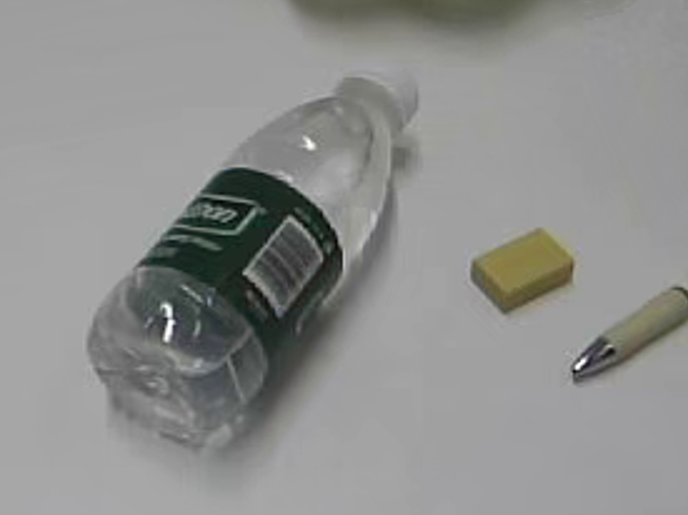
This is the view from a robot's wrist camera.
**Question:** Say which is more distant from the camera: point (541, 151) or point (258, 218).
**Answer:** point (541, 151)

**Question:** distance from camera to point (559, 141) in cm?
**Answer:** 52.7

**Question:** Does point (526, 28) lie beyond 78 cm of the camera? True or false?
**Answer:** false

**Question:** I'm trying to figure out if point (278, 241) or point (258, 63) is closer to the camera. Which?
**Answer:** point (278, 241)

